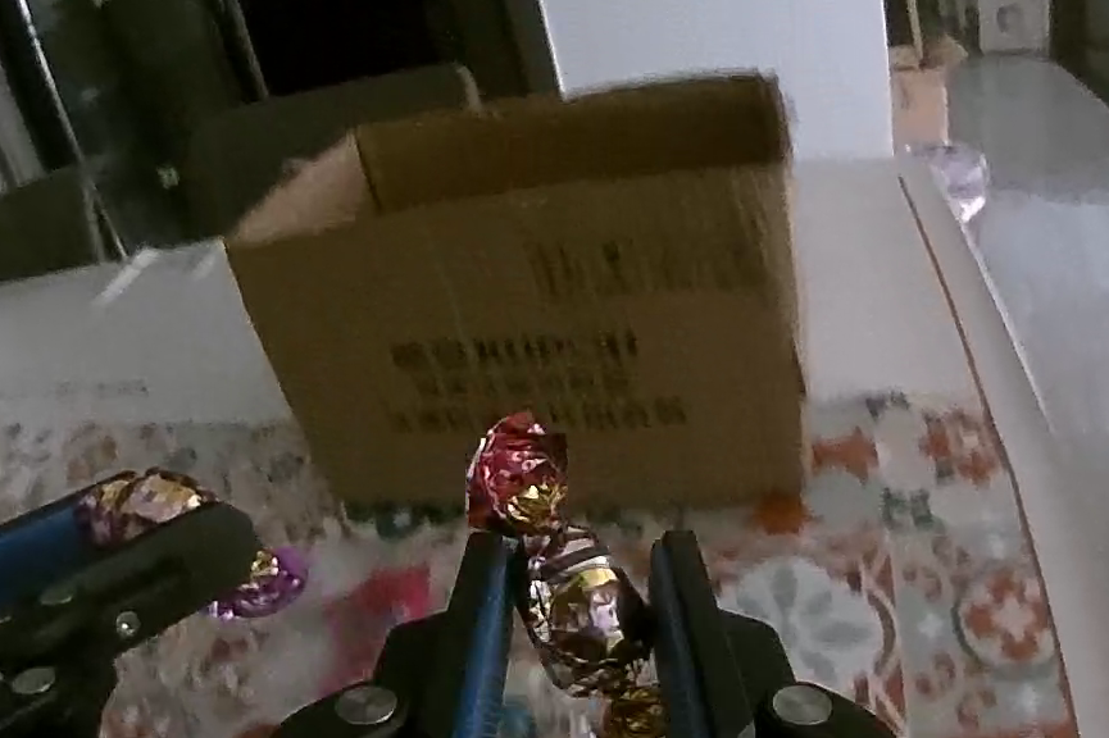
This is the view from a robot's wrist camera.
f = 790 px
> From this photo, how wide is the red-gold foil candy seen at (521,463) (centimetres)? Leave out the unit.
1.5
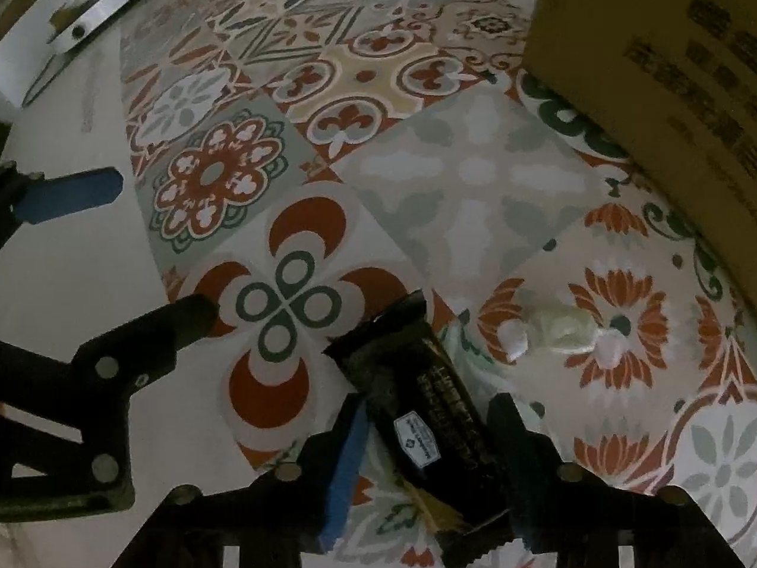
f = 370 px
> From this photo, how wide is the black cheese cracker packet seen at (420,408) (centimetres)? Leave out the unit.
3.2
